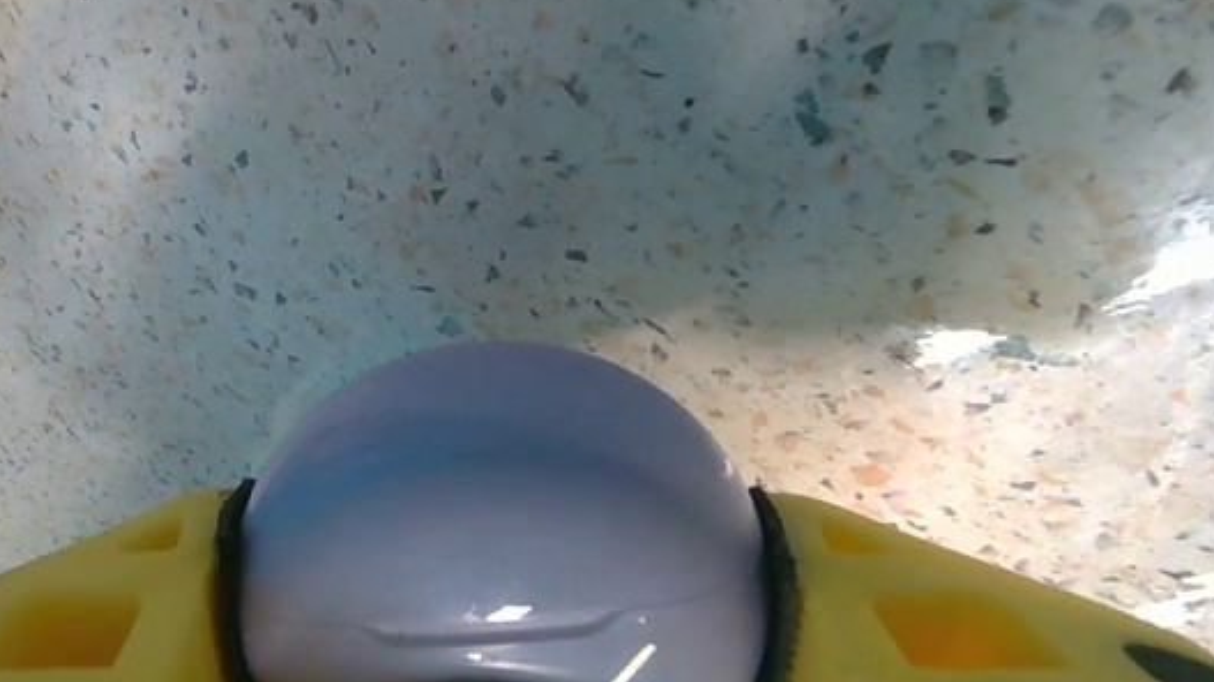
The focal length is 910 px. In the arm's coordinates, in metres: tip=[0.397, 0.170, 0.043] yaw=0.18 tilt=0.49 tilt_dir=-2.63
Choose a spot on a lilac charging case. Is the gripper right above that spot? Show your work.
Lilac charging case: at (503, 540)
Spot straight below the gripper: (622, 344)
Gap right in the picture ≈ 0.006 m, after correcting for the viewing angle (in raw pixels, the point is left of the landing spot)
Gap up in the picture ≈ 0.021 m, after correcting for the viewing angle (in raw pixels, the point is below the landing spot)
Picture right, in the arm's axes = (cos(yaw), sin(yaw)) = (cos(0.18), sin(0.18)) = (0.984, 0.179)
Picture up, in the arm's axes = (-sin(yaw), cos(yaw)) = (-0.179, 0.984)
Move = gap right · picture right + gap up · picture up = 0.006 · (0.984, 0.179) + 0.021 · (-0.179, 0.984) = (0.002, 0.022) m
Goal = tip + move = (0.397, 0.170) + (0.002, 0.022) = (0.399, 0.192) m
Length of the move = √(0.002² + 0.022²) = 0.022 m
Lined up (within 0.02 m)? 0.022 ≥ 0.02, so no
